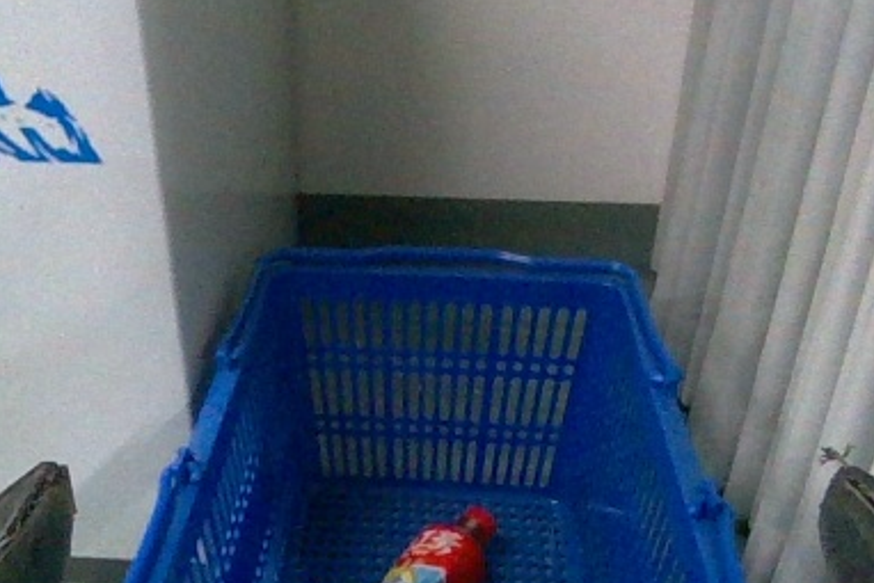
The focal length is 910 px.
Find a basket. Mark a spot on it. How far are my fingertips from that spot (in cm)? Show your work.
Where the fingertips would meet: pixel (436, 499), depth ≈ 10.0 cm
Basket: pixel (396, 387), depth ≈ 82.9 cm
Ahead = object depth - fingertip depth = 82.9 - 10.0 = 72.9 cm
Right of the fingertips ≈ 2.2 cm
Down from the fingertips ≈ 6.2 cm
Distance = √(ahead² + right² + down²) = √(72.9² + 2.2² + 6.2²) = 73.2 cm
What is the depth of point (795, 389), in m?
0.657
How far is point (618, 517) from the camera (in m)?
0.678
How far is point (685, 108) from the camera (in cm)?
88.7
